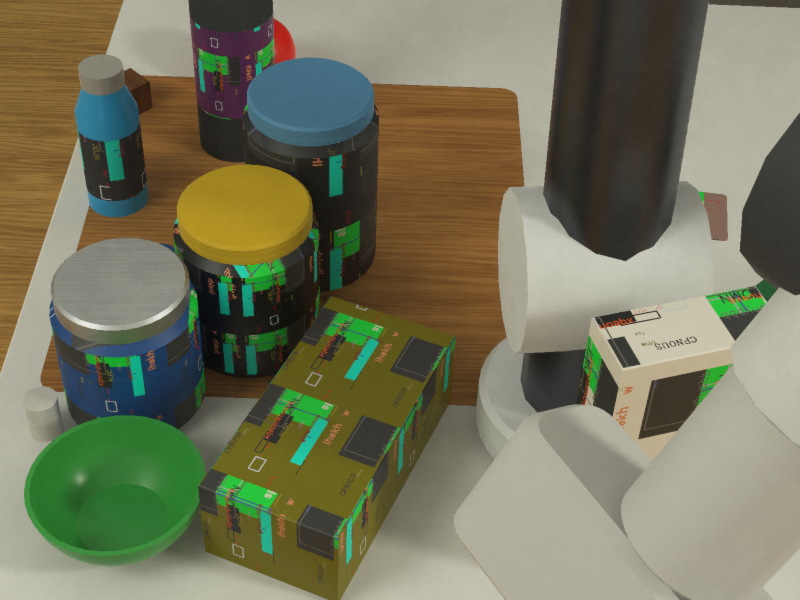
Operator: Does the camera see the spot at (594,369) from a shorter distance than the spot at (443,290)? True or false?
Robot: True
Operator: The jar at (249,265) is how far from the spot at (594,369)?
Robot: 236 mm
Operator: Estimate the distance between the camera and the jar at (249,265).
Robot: 809 mm
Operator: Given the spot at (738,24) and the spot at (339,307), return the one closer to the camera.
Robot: The spot at (339,307)
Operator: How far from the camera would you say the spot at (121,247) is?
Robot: 813 mm
